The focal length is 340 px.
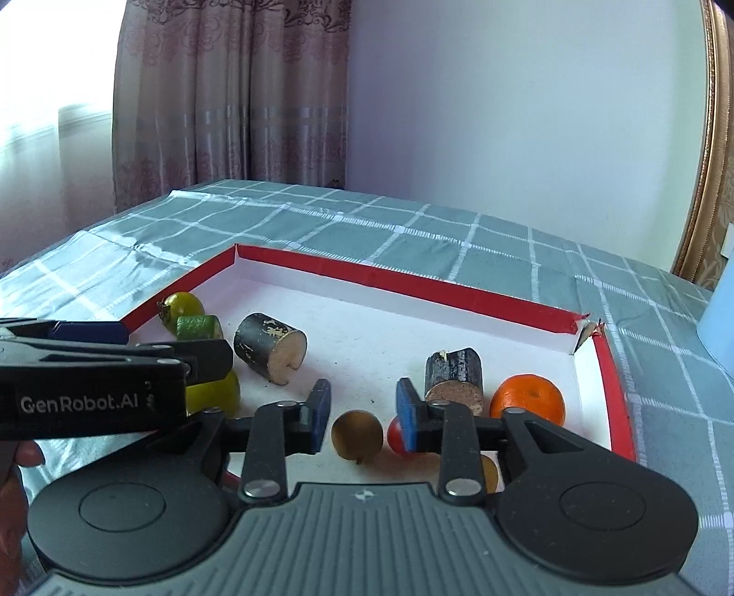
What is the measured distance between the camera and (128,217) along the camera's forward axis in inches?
19.43

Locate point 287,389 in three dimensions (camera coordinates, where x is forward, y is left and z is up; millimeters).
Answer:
(204, 47, -52)

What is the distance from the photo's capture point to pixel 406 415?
0.353ft

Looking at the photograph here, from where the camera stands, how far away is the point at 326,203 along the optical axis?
55.2 centimetres

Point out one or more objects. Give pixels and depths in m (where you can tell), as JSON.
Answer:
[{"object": "small red fruit", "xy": [395, 436]}, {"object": "orange", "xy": [527, 398], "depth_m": 0.164}, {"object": "red-rimmed white tray", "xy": [404, 284], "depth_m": 0.270}, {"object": "brown round fruit", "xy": [357, 433], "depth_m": 0.130}]

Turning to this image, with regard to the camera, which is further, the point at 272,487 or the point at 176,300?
the point at 176,300

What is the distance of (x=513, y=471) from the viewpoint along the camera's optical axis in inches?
2.72

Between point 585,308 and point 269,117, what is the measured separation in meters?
1.008

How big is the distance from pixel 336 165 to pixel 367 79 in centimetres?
37.7

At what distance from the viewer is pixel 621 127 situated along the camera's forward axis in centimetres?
65.2

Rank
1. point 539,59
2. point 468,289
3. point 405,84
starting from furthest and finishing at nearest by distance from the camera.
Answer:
1. point 405,84
2. point 539,59
3. point 468,289

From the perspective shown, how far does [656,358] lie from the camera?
24.0cm

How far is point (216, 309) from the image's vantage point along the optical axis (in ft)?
0.891

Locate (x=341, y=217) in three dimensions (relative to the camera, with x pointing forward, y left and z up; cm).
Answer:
(47.7, 3.0, 12.4)

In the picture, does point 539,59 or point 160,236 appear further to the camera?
point 539,59

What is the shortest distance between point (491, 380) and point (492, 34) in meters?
1.084

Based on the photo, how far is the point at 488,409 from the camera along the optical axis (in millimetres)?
197

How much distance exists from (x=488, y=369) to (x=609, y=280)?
0.299 m
